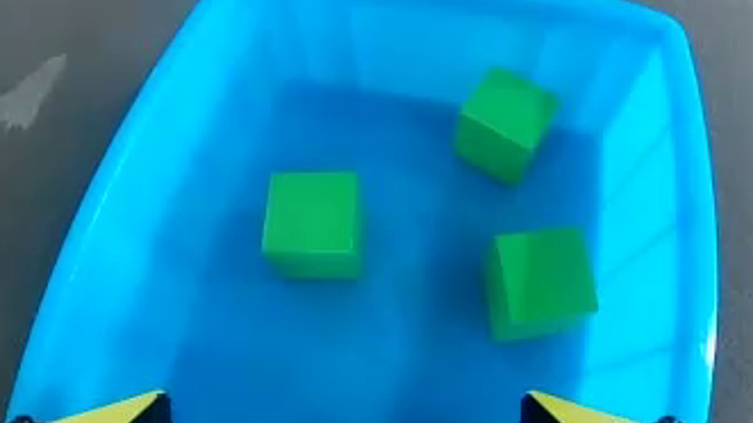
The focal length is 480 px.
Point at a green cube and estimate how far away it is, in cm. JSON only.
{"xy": [315, 214], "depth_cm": 15.4}
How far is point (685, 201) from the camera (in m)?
0.11
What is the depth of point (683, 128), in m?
0.12
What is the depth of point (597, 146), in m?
0.19
